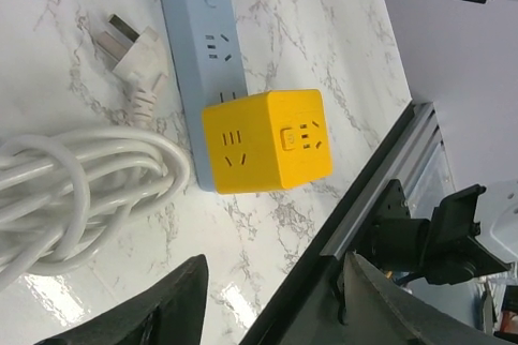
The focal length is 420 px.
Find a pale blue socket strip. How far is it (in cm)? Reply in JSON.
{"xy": [203, 18], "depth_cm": 28.2}
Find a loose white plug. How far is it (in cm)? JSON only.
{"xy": [132, 49], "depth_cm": 23.7}
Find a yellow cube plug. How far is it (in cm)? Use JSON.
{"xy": [266, 140], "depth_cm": 24.9}
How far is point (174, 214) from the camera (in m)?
0.29
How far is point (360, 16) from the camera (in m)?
0.51
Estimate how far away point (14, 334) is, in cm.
21.4
